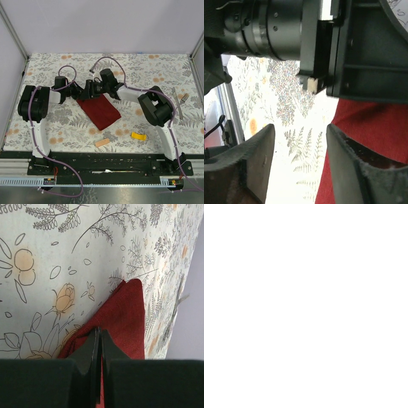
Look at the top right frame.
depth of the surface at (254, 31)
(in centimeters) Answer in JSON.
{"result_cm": 13.9}
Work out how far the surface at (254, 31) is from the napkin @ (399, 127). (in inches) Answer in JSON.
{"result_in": 5.6}
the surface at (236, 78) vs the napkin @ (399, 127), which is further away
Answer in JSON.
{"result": "surface at (236, 78)"}
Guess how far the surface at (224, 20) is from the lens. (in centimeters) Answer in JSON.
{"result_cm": 14.3}
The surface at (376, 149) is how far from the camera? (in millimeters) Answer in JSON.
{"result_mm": 165}
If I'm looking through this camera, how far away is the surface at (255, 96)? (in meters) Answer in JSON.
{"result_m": 0.392}
